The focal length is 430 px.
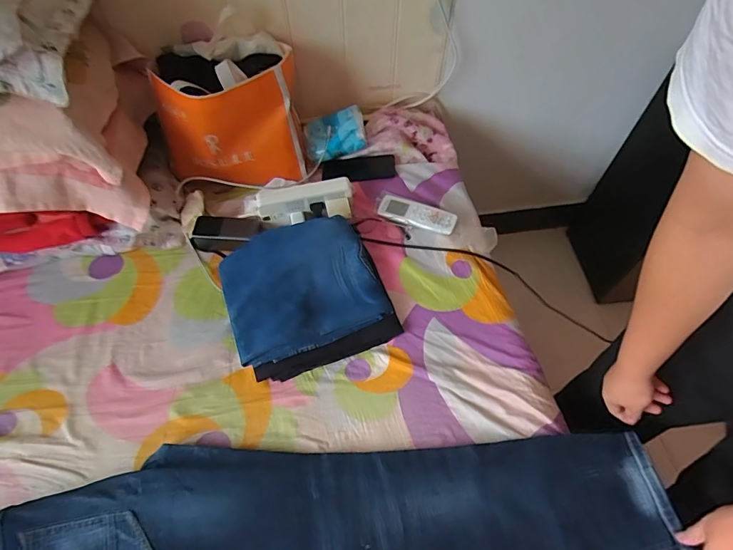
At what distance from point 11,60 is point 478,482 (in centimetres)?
83.2

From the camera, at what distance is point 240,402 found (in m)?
0.708

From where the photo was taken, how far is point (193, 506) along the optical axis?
0.610m

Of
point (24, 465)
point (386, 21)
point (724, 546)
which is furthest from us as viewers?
point (386, 21)

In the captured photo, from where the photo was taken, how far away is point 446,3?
0.873 m

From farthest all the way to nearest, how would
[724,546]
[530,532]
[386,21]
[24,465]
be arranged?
[386,21] > [24,465] > [530,532] > [724,546]

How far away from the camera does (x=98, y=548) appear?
588 mm

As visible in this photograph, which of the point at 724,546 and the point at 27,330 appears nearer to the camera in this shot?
the point at 724,546

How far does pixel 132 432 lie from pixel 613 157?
1.406m

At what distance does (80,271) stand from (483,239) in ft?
2.636

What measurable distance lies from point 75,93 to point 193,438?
0.579 m

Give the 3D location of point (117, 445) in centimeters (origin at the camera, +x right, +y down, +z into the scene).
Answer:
(-39.0, 26.7, 67.5)

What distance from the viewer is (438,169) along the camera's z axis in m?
0.928

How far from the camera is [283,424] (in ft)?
2.246

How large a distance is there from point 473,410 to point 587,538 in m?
0.211

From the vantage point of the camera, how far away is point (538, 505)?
589 mm

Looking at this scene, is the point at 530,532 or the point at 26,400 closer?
the point at 530,532

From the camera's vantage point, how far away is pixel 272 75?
749 mm

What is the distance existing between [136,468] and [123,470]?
20 mm

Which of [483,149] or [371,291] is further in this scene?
[483,149]

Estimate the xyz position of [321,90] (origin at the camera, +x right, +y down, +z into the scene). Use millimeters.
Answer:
(-107, -434, 1015)

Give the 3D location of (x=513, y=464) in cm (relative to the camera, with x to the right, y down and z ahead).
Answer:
(21.0, 27.1, 61.7)

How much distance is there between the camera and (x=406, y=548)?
577mm
